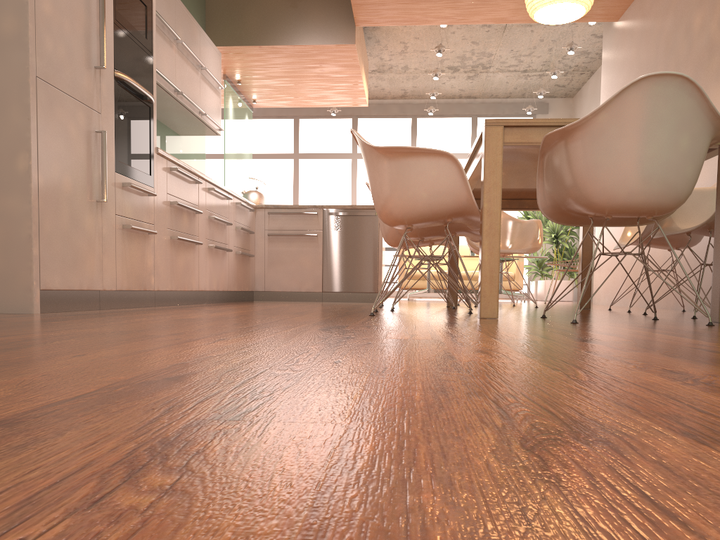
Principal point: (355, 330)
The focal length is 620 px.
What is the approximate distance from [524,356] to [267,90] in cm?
758

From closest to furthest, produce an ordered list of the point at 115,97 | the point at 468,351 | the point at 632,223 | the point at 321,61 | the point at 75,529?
the point at 75,529
the point at 468,351
the point at 632,223
the point at 115,97
the point at 321,61

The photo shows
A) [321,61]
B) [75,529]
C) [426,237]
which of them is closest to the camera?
[75,529]

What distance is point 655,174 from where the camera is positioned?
221 cm

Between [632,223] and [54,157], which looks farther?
[632,223]

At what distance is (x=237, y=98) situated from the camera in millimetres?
7805

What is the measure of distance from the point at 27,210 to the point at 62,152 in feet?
1.11

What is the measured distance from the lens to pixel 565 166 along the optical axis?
2398 mm

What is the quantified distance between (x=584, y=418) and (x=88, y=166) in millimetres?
2732

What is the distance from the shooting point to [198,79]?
16.8ft

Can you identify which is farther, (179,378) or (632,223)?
(632,223)

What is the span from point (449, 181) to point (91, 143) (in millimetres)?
1597

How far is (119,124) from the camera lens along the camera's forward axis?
3.05 meters

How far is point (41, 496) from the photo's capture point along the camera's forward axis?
0.31 meters

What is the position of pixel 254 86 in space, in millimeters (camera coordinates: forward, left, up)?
(7671, 1241, 3018)

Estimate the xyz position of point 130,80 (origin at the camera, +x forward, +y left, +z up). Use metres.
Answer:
(3.07, 1.11, 1.24)

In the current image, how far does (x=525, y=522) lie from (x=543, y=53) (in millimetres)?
9436

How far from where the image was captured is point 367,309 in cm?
372

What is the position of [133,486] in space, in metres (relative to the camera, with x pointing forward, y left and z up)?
(0.33, 0.12, -0.08)

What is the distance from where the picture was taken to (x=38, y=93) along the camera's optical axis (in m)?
2.36

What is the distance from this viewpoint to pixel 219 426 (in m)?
0.48

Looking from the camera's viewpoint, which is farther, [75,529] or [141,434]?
[141,434]

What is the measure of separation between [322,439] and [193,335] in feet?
3.41
